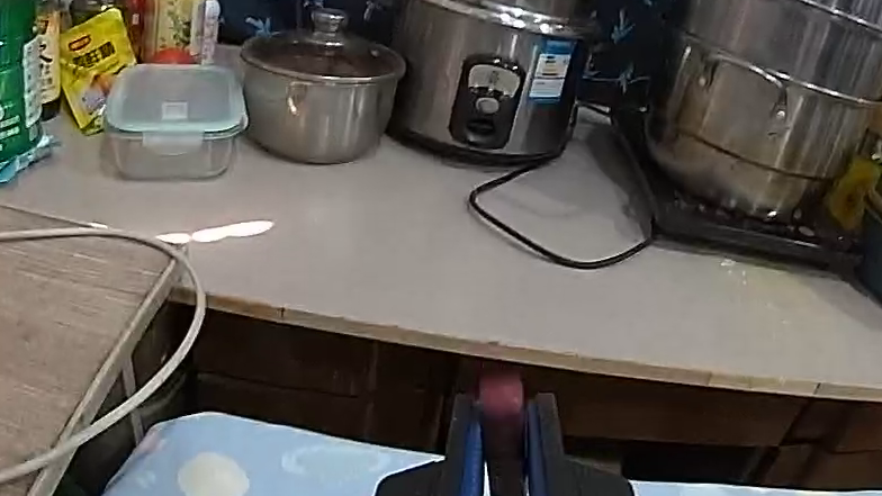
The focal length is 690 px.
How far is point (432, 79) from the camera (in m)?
0.77
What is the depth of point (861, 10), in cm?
62.5
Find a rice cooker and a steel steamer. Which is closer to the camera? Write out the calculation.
Rice cooker: at (492, 45), depth ≈ 74.0 cm
Steel steamer: at (784, 68), depth ≈ 66.6 cm
Comparison: 66.6 < 74.0
Closer to the camera: steel steamer
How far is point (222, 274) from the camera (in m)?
0.53
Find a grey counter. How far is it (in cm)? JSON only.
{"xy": [390, 248], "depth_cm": 62.7}
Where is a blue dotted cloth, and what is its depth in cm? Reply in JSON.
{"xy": [233, 495], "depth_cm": 39.4}
